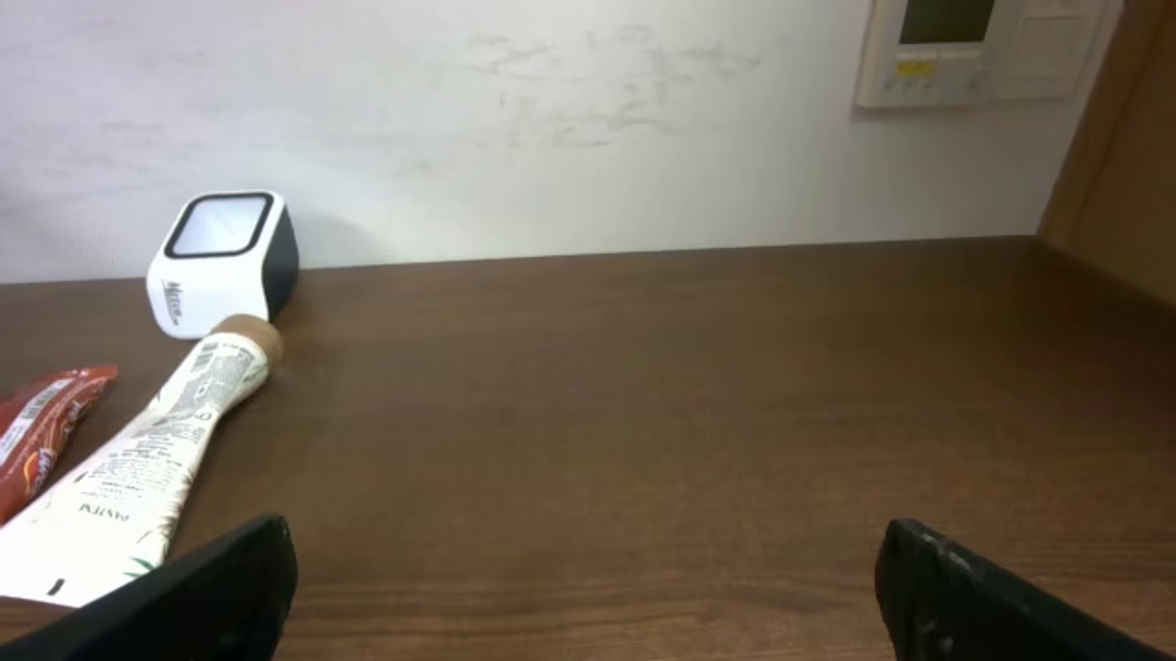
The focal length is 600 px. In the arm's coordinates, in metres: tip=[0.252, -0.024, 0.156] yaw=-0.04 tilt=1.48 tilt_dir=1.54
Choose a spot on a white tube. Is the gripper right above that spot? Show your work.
White tube: at (87, 538)
Going straight down, the gripper lands: below the image
Gap right in the image ≈ -0.241 m
Gap up in the image ≈ 0.126 m
Image right, in the arm's axes = (cos(yaw), sin(yaw)) = (cos(-0.04), sin(-0.04)) = (0.999, -0.040)
Image up, in the arm's axes = (-sin(yaw), cos(yaw)) = (0.040, 0.999)
Move = gap right * image right + gap up * image up = -0.241 * (0.999, -0.040) + 0.126 * (0.040, 0.999) = (-0.236, 0.136) m
New position = tip + move = (0.252, -0.024) + (-0.236, 0.136) = (0.016, 0.112) m
Length of the move = sqrt((-0.236)^2 + 0.136^2) = 0.272 m
Lined up (within 0.02 m)? 0.272 >= 0.02, so no
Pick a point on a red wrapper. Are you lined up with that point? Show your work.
Red wrapper: at (46, 406)
Going straight down, the gripper lands: below the image
Gap right in the image ≈ -0.343 m
Gap up in the image ≈ 0.228 m
Image right, in the arm's axes = (cos(yaw), sin(yaw)) = (cos(-0.04), sin(-0.04)) = (0.999, -0.040)
Image up, in the arm's axes = (-sin(yaw), cos(yaw)) = (0.040, 0.999)
Move = gap right * image right + gap up * image up = -0.343 * (0.999, -0.040) + 0.228 * (0.040, 0.999) = (-0.334, 0.241) m
New position = tip + move = (0.252, -0.024) + (-0.334, 0.241) = (-0.082, 0.217) m
Length of the move = sqrt((-0.334)^2 + 0.241^2) = 0.412 m
Lined up (within 0.02 m)? 0.412 >= 0.02, so no
